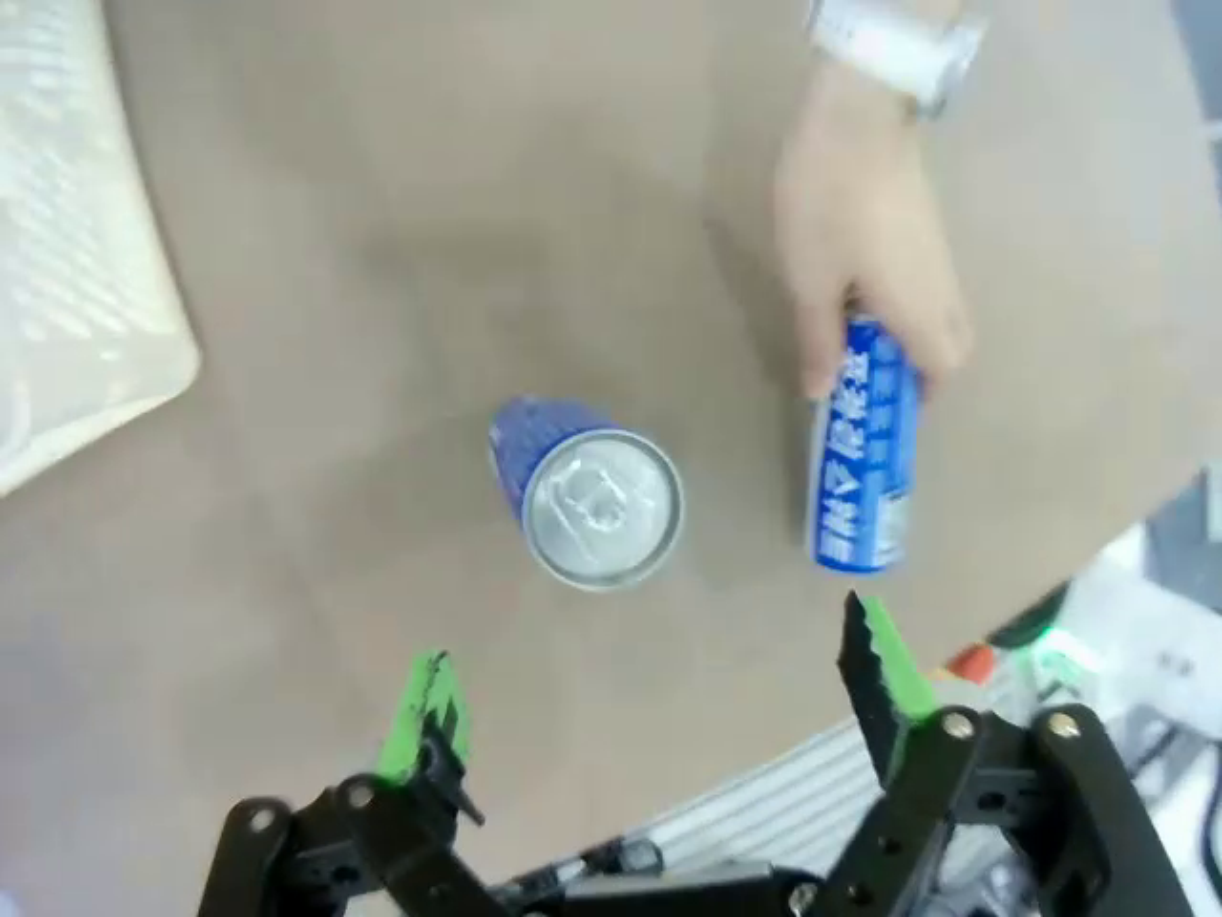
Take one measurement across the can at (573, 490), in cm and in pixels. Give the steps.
Real span ≈ 5.2 cm
Edges: (517, 516), (663, 451)
Span in the image = sqrt((663 - 517)^2 + (516 - 451)^2) = 160 px
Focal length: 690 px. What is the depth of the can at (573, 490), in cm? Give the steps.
Depth = focal length * real span / span in the image = 690 * 5.2 / 160 = 22.4 cm
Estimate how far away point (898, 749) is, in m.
0.097
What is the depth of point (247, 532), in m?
0.316
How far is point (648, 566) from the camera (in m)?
0.230
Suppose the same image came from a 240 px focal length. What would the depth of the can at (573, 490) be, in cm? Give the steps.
Depth = focal length * real span / span in the image = 240 * 5.2 / 160 = 7.8 cm
